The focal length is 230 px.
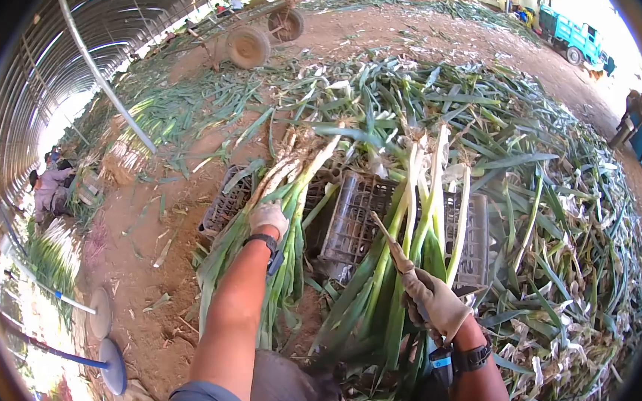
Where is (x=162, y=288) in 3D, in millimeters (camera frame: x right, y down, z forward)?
(-828, 453, 911)

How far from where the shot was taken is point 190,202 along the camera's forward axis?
1186mm

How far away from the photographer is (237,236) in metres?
0.654

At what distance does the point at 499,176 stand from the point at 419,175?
0.477 meters

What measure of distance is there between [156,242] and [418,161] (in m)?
1.381

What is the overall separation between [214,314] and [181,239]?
1.005 metres

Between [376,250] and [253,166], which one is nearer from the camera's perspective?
[376,250]

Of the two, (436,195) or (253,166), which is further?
(253,166)

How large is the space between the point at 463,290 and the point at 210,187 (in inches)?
52.21

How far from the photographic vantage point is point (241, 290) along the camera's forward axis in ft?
1.096

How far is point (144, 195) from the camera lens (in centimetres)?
130.5

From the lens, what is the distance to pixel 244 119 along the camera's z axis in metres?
1.484

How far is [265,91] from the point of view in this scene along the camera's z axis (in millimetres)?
1623

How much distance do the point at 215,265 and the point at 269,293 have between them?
19.1 cm

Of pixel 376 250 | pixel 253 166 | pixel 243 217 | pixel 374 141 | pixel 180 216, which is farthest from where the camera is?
pixel 180 216

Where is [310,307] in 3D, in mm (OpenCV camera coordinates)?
(-40, 403, 796)

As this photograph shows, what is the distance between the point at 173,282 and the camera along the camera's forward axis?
0.925m

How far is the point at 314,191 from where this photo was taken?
2.412 feet

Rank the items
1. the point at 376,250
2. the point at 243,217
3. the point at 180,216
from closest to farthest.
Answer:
the point at 376,250 < the point at 243,217 < the point at 180,216

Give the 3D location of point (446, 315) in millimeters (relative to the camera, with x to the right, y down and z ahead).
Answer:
(183, 169, 268)

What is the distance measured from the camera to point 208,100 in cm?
177.1

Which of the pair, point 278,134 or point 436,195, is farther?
point 278,134

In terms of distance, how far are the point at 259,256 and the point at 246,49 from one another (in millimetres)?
2101
